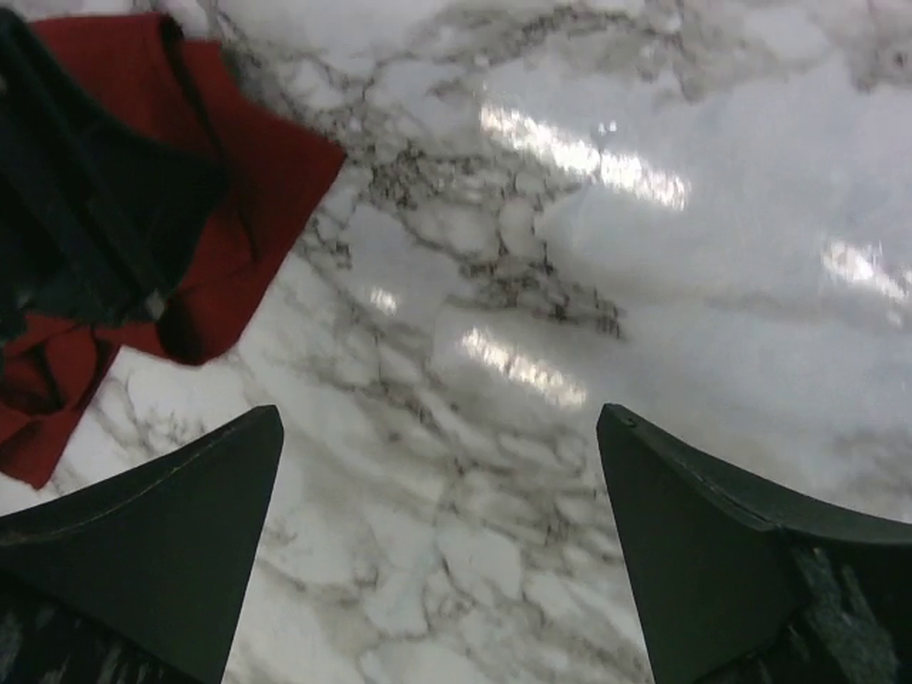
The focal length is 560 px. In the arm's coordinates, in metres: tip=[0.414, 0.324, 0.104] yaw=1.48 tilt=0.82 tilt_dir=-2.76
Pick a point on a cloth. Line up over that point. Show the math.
Cloth: at (134, 60)
Going straight down, the gripper lands at: (534, 365)
Gap right in the image ≈ -0.171 m
Gap up in the image ≈ 0.130 m
Image right, in the arm's axes = (cos(yaw), sin(yaw)) = (cos(1.48), sin(1.48)) = (0.091, 0.996)
Image up, in the arm's axes = (-sin(yaw), cos(yaw)) = (-0.996, 0.091)
Move = gap right × image right + gap up × image up = -0.171 × (0.091, 0.996) + 0.130 × (-0.996, 0.091) = (-0.145, -0.158) m
Goal = tip + move = (0.414, 0.324) + (-0.145, -0.158) = (0.269, 0.166) m
Distance to move = √((-0.145)² + (-0.158)²) = 0.214 m
Lined up to begin with (within 0.02 m)? 0.214 ≥ 0.02, so no
